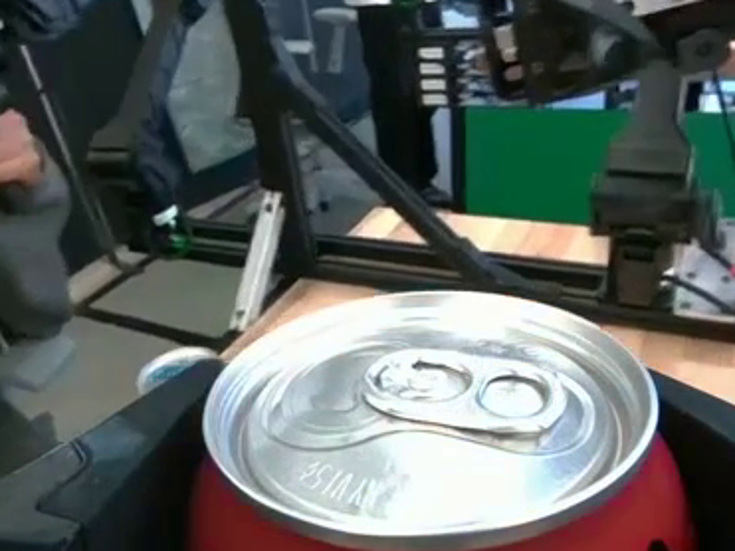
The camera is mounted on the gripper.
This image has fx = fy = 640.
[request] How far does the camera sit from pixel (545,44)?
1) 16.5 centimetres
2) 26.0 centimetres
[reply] 2)
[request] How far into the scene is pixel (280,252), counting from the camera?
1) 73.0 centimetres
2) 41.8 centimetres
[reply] 1)
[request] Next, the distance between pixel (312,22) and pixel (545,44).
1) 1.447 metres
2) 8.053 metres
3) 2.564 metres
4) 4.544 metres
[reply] 3)
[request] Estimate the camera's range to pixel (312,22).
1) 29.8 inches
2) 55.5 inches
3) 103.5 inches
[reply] 3)
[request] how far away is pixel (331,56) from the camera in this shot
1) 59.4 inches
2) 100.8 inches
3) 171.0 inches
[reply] 2)
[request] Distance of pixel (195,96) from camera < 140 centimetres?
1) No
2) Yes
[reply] 1)
